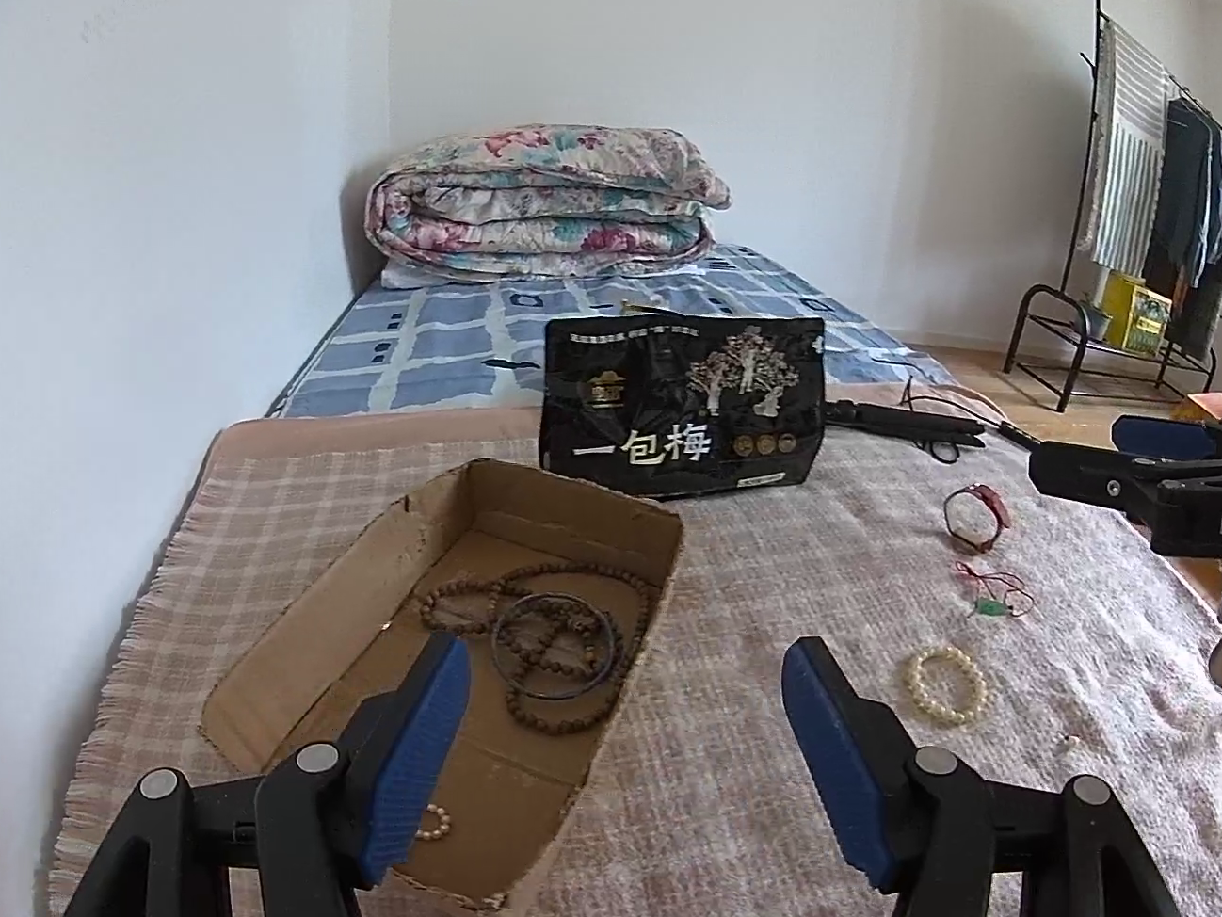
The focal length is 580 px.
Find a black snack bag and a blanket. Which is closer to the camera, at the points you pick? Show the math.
Black snack bag: at (657, 403), depth ≈ 44.2 cm
Blanket: at (532, 200), depth ≈ 104.8 cm
Compare the depths: 44.2 < 104.8
Closer to the camera: black snack bag
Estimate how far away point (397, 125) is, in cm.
125.8
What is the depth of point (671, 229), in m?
1.157
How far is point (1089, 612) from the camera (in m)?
0.364
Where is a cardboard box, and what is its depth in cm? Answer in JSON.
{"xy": [348, 637], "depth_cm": 30.9}
